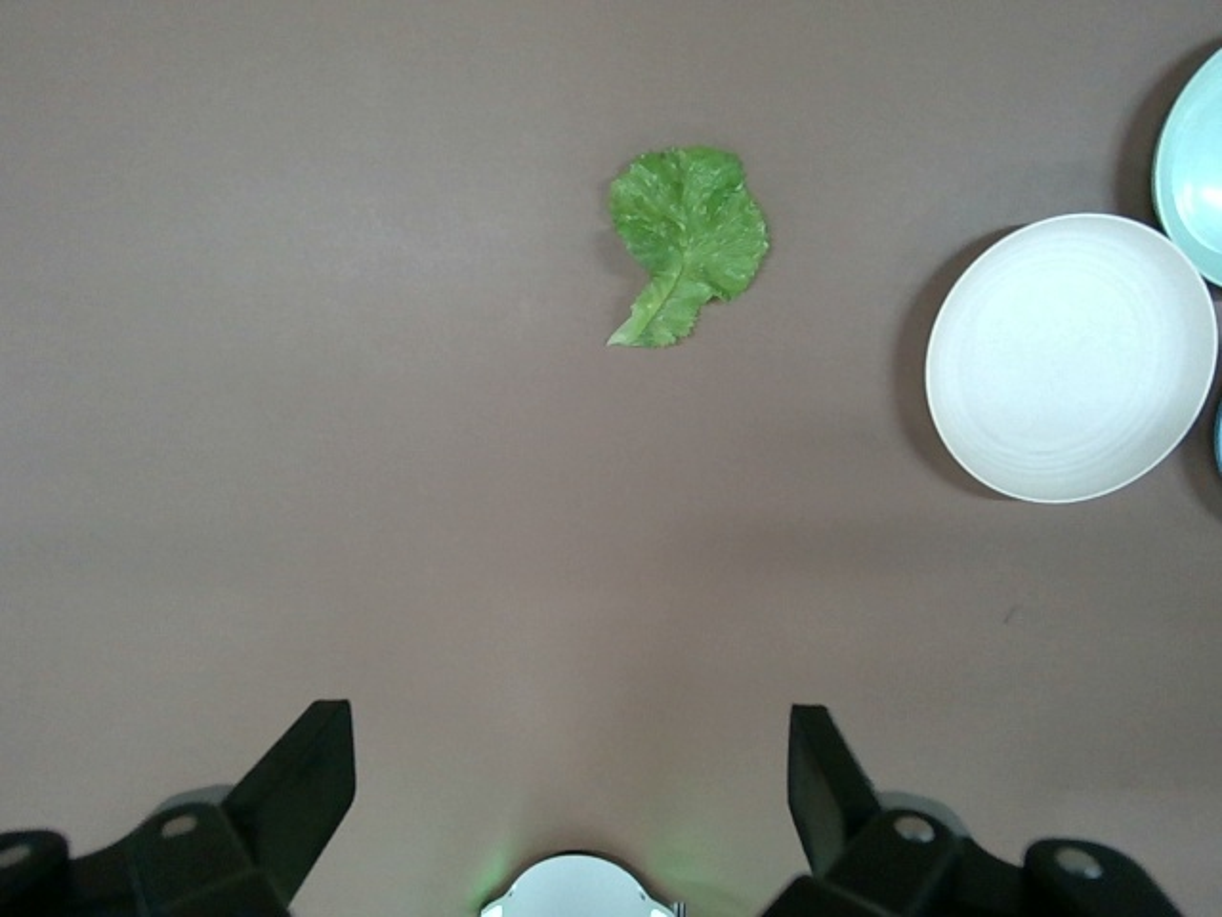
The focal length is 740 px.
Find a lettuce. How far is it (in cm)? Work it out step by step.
Position in the image: (688, 230)
Opposite edges: (689, 148), (689, 335)
Size in pixels = 335 - 148 = 187 px
True size ≈ 14.4 cm
Depth = focal length × true size / size in pixels = 740 × 14.4 / 187 = 57.0 cm
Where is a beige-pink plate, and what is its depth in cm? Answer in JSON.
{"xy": [1070, 356], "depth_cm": 59.5}
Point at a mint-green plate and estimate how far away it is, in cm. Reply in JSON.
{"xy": [1194, 161], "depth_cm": 56.4}
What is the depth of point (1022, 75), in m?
0.564
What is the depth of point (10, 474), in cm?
64.1
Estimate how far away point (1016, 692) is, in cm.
66.5
